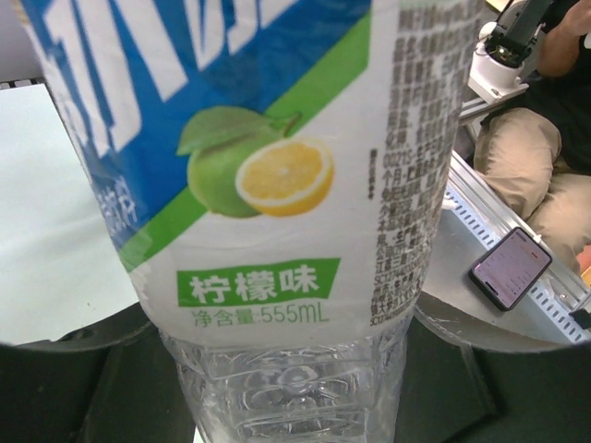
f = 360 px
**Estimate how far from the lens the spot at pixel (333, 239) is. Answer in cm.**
6.4 centimetres

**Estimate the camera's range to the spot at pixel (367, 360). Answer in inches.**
3.3 inches

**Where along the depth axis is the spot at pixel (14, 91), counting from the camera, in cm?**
55.2 centimetres

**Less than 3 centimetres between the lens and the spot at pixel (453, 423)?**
nope

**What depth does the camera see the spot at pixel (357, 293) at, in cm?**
7.2 centimetres

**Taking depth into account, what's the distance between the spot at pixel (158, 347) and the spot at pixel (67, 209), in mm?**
472 millimetres

